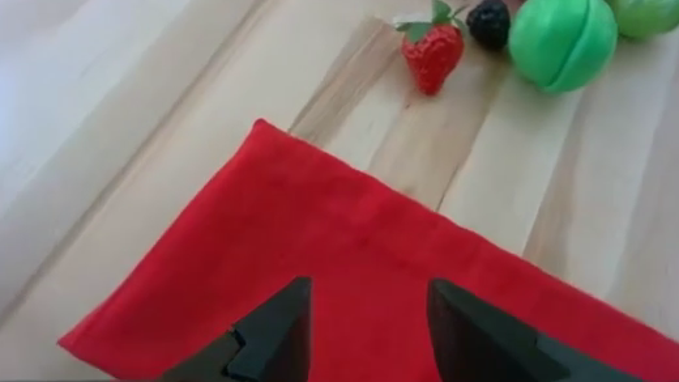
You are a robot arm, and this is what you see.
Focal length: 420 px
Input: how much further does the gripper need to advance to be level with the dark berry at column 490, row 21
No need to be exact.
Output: Around 18 centimetres
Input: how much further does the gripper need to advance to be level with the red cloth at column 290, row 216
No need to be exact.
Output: Around 9 centimetres
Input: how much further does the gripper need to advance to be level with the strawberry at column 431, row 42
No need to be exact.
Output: Around 14 centimetres
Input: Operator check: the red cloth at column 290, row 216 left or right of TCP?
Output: Left
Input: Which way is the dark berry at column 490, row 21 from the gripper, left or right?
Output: Right
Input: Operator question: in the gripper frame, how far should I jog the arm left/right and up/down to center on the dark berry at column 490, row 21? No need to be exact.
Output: Right: 8 centimetres; up: 8 centimetres
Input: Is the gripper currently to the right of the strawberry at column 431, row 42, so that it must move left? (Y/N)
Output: N
